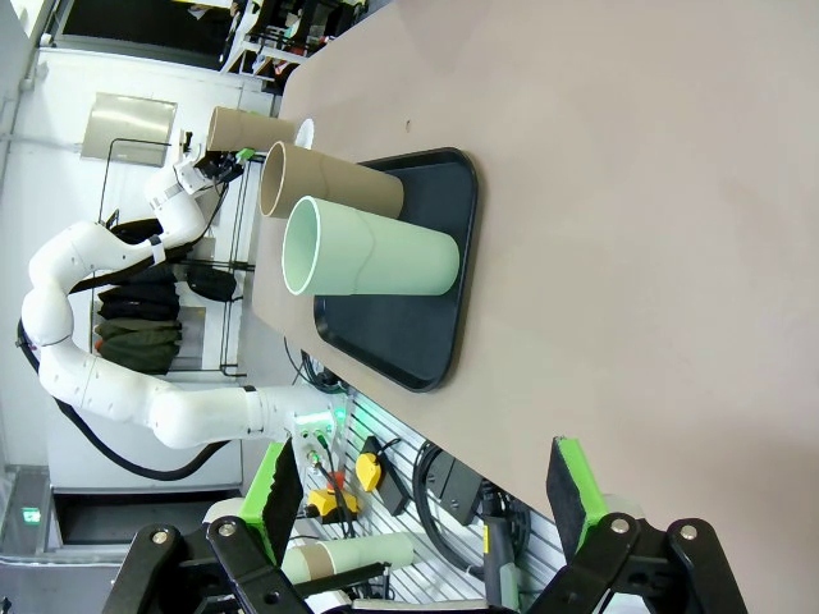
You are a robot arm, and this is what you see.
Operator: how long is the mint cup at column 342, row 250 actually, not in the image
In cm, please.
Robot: 17.2
